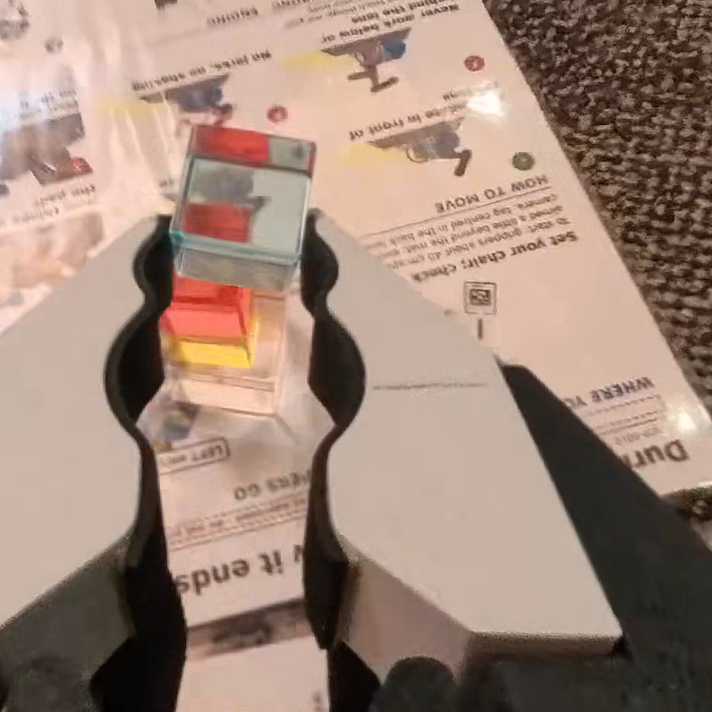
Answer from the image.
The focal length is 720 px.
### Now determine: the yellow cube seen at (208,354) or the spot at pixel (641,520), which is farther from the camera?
the yellow cube seen at (208,354)

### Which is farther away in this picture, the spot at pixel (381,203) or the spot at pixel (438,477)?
the spot at pixel (381,203)

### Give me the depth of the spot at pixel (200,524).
around 9.4 inches

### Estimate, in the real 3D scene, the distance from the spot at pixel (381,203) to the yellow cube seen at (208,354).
around 4.5 inches

